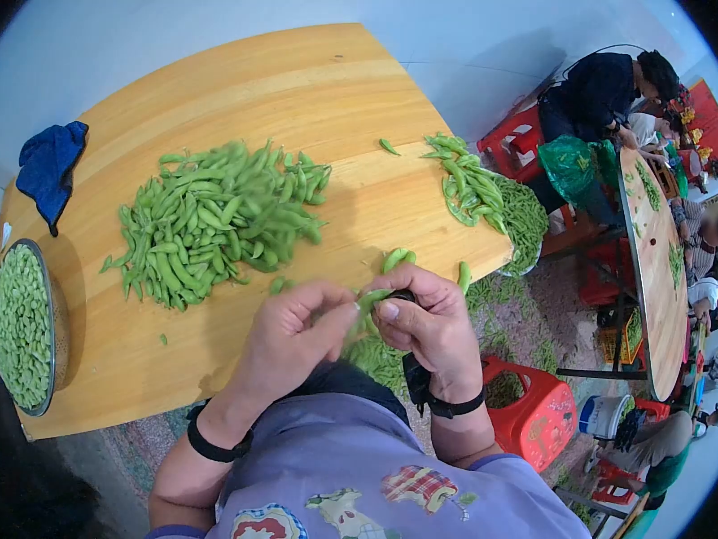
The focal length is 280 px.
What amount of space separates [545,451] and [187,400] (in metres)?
0.998

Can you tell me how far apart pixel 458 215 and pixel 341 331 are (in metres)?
0.253

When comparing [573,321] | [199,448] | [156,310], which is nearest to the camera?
[199,448]

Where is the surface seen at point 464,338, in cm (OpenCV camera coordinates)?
(8.4, 5.5, 20.4)

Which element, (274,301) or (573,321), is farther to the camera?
(573,321)

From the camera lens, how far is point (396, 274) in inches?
8.47

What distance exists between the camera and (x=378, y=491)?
187mm

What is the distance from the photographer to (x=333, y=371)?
45.0 centimetres

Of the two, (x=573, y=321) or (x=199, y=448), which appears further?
(x=573, y=321)

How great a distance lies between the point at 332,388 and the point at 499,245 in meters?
0.352

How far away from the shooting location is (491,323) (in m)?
1.141

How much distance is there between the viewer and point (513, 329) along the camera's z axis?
1.162 m

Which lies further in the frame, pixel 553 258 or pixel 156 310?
pixel 553 258

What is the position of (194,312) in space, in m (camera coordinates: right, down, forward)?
(-0.187, 0.049, 0.271)

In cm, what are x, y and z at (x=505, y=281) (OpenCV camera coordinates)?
(71.0, 5.6, 120.4)

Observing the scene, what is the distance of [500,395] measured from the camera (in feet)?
3.427

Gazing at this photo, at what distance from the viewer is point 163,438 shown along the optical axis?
18.7 cm

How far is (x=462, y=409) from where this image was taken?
0.250 metres

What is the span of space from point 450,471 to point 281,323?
0.734 ft

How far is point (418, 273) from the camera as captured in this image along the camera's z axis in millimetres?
212

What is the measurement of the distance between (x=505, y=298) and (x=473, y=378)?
1130mm

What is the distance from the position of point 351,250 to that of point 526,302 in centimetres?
124.8

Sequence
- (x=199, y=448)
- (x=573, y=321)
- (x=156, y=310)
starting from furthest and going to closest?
(x=573, y=321), (x=156, y=310), (x=199, y=448)
